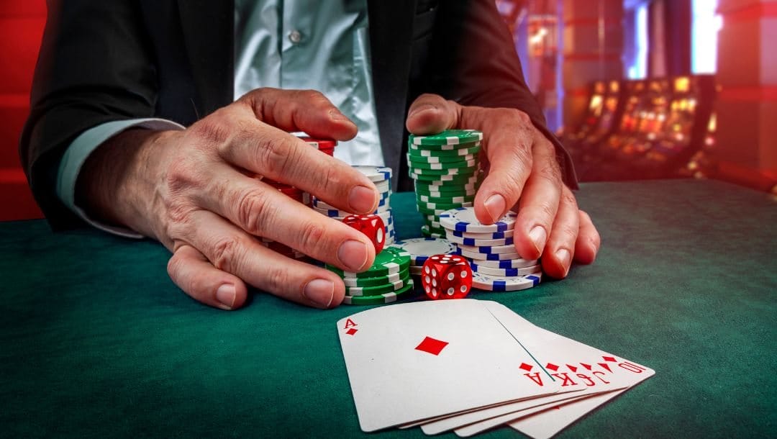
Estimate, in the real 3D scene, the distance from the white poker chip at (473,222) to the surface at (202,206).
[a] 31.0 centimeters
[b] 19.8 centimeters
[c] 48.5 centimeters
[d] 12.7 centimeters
d
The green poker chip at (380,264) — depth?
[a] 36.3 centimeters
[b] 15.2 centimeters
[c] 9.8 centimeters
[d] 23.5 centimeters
a
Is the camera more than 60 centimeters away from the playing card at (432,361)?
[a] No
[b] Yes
a
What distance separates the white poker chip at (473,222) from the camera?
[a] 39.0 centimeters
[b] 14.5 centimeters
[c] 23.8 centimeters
a
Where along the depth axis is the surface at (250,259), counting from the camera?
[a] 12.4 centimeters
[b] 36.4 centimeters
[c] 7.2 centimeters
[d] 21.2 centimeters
b
